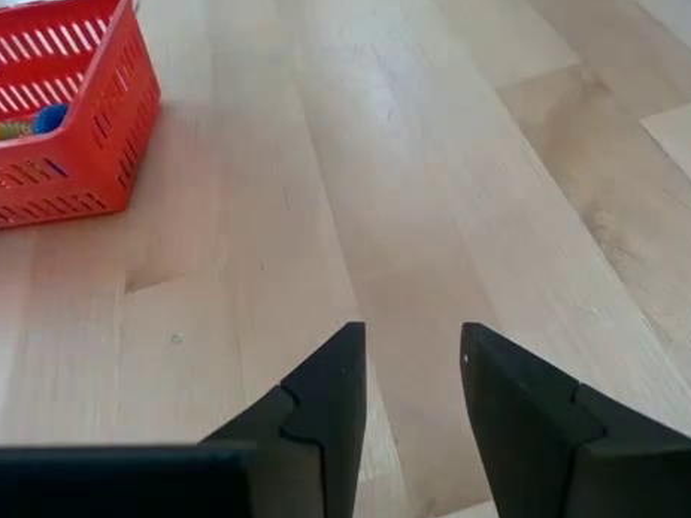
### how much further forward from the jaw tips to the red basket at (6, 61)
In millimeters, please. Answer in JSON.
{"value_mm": 187}

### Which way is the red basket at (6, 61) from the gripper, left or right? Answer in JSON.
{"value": "left"}

